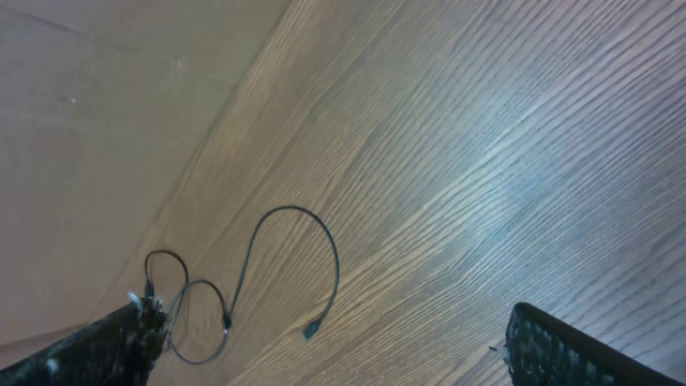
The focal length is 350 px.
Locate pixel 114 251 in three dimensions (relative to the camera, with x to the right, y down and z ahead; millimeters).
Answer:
(-502, 133, 766)

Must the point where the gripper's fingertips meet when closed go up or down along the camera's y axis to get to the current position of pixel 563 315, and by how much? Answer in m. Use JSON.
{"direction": "down", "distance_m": 0.093}

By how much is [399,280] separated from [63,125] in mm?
515

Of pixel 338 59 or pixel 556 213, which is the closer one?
pixel 556 213

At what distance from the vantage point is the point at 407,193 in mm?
445

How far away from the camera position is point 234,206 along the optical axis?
61.8 cm

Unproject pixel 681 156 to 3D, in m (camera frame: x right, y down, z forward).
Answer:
(0.304, -0.032, 0.308)

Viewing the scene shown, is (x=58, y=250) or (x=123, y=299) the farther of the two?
(x=123, y=299)

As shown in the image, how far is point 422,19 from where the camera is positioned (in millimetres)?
432

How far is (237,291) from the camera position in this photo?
61.6 cm

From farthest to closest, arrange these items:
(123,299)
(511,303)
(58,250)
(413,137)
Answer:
1. (123,299)
2. (58,250)
3. (413,137)
4. (511,303)

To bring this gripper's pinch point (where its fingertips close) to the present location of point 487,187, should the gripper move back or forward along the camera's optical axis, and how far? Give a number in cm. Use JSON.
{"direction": "forward", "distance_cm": 30.0}

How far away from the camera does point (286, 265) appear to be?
55.4cm

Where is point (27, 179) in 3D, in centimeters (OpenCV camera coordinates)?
(-47.1, -1.8, 51.9)

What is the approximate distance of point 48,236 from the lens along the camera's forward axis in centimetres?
62.5

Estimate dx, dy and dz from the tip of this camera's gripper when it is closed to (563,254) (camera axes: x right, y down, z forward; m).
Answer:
(0.230, 0.030, 0.260)

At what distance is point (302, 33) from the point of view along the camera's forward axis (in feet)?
1.751

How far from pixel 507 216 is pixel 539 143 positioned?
0.084m

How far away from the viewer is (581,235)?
347mm

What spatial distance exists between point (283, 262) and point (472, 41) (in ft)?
1.340

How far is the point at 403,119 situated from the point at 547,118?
0.528 feet

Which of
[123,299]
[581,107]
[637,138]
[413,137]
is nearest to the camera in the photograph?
[637,138]

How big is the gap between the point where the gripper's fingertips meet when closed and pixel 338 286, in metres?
0.421

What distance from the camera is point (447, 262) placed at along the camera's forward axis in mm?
419

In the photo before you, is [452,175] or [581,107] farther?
[452,175]

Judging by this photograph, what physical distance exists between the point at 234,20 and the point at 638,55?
1.632ft

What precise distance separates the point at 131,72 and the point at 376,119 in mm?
353
